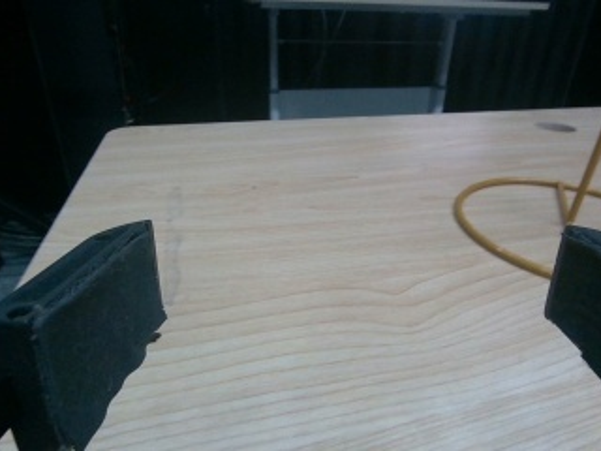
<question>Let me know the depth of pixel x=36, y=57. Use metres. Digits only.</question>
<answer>1.103</answer>
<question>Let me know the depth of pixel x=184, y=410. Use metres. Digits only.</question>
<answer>0.160</answer>
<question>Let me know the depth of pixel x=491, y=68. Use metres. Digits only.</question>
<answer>2.179</answer>
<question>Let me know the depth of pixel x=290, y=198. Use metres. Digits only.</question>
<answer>0.327</answer>
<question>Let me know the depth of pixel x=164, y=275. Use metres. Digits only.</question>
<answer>0.238</answer>
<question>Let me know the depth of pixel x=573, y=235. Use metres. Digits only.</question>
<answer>0.085</answer>
